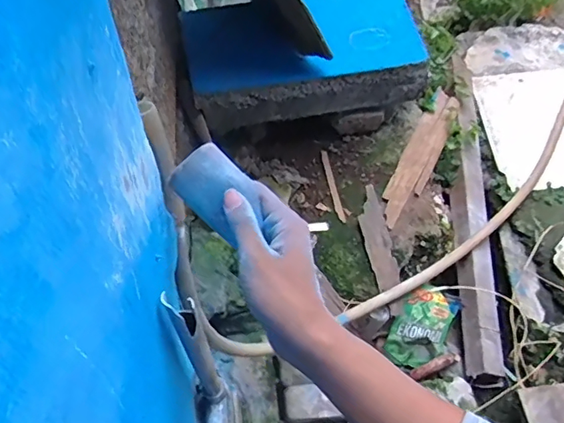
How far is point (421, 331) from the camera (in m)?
0.855
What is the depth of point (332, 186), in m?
0.888
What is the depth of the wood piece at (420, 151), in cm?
91.3
